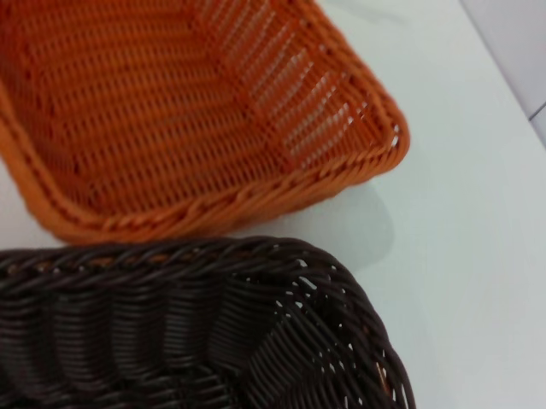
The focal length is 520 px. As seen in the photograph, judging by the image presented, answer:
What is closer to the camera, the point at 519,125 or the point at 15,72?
the point at 15,72

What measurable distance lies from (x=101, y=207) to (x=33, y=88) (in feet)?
0.283

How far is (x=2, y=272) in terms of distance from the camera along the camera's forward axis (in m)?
0.176

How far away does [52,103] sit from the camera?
310 millimetres

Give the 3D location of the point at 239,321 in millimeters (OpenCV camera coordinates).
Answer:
(-16, 55, 242)

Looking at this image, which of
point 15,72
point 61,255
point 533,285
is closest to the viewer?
point 61,255

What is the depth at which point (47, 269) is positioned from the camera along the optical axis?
0.182 m

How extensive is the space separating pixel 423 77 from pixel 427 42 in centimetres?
5.1

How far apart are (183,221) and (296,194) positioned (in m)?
0.057

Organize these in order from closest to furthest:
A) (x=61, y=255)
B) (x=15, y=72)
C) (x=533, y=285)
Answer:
(x=61, y=255) < (x=15, y=72) < (x=533, y=285)

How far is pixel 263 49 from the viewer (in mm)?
350

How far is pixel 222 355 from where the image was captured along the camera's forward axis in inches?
10.23

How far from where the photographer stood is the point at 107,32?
1.158ft

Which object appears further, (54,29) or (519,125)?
(519,125)

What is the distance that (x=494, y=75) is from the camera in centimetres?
50.7

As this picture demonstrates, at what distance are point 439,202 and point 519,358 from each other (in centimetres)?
12.2

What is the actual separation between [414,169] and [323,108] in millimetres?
122

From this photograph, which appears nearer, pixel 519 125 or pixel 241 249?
pixel 241 249

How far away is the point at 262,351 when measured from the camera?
0.252m

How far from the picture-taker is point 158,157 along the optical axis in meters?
0.315

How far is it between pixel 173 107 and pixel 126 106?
2.9 centimetres

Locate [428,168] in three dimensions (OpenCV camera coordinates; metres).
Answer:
(0.124, -0.029, 0.414)

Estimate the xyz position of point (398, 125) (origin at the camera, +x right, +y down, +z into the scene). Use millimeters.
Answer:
(70, -44, 288)
